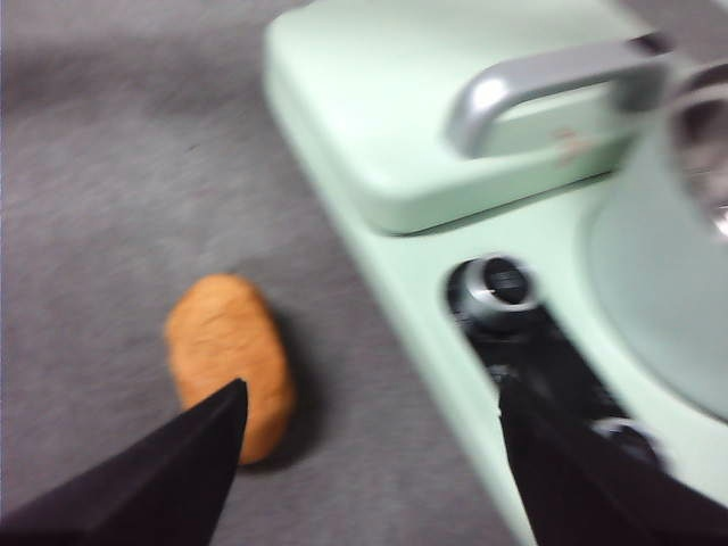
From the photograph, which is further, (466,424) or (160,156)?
(160,156)

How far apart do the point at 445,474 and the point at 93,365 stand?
19.0 centimetres

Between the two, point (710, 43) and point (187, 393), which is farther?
point (710, 43)

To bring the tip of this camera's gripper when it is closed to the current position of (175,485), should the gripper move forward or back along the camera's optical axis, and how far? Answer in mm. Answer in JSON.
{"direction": "back", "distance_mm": 36}

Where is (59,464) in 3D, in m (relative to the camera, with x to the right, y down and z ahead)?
(-0.147, 0.091, 0.242)

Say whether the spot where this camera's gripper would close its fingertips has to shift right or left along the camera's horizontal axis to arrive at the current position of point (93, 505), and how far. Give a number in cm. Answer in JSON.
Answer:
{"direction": "left", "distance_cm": 4.0}

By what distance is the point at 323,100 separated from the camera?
274 mm

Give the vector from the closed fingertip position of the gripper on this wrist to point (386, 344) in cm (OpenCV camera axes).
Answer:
(0.7, 1.3, 17.3)

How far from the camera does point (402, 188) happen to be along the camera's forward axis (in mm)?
247

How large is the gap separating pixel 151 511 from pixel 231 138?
1.095 feet

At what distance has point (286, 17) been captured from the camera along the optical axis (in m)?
0.31

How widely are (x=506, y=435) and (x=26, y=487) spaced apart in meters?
0.23

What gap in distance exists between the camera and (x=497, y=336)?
23.8 centimetres

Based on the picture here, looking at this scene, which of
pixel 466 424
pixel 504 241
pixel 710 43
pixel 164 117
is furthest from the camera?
pixel 710 43

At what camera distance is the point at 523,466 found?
0.10 meters

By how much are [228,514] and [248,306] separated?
96mm

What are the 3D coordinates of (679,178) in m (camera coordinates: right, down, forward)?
(0.117, -0.036, 0.197)

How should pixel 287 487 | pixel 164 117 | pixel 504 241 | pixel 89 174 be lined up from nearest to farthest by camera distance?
pixel 287 487, pixel 504 241, pixel 89 174, pixel 164 117

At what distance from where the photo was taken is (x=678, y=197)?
0.651 feet

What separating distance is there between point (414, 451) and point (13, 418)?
19.9 cm

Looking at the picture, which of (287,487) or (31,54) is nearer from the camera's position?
(287,487)

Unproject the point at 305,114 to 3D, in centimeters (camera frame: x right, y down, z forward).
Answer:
(-3.7, -8.7, 28.5)

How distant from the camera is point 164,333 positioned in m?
0.28

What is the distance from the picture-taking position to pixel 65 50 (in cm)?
41.0

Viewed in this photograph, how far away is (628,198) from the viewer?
0.23 meters

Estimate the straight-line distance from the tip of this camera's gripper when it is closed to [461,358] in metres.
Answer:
0.12

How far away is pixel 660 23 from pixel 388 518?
57.9 centimetres
